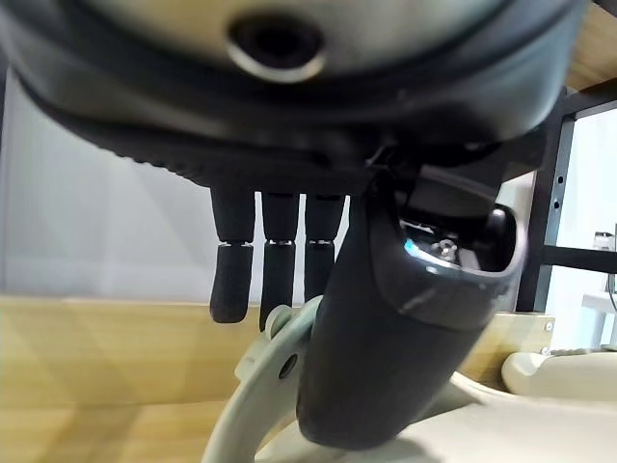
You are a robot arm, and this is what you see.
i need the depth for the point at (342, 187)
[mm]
About 68 mm.

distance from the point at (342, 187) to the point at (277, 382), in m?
I'd say 0.069 m.

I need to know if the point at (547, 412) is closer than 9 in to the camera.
Yes

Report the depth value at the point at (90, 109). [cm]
5.0 cm from the camera.

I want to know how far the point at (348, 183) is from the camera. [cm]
Roughly 6.6 cm from the viewpoint.

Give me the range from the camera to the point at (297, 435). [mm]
I'd estimate 91 mm.

